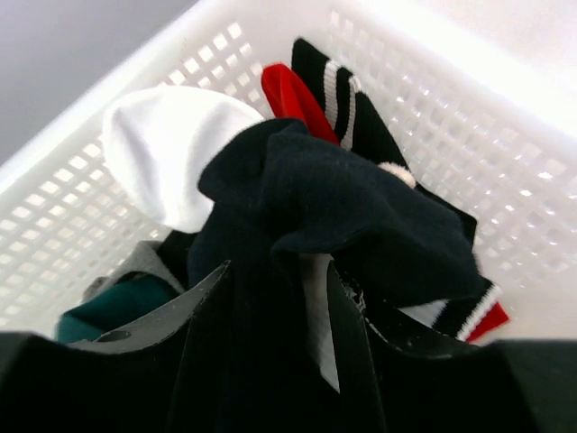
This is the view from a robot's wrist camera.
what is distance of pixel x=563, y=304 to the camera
6.8 in
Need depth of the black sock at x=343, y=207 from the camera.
4.3 in
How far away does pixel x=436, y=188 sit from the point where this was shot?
7.7 in
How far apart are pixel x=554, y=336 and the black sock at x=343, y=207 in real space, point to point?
6.5 in
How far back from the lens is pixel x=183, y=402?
3.0 in
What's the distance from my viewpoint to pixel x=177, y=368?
2.8 in
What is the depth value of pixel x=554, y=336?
7.4 in
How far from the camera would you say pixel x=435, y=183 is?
7.6 in
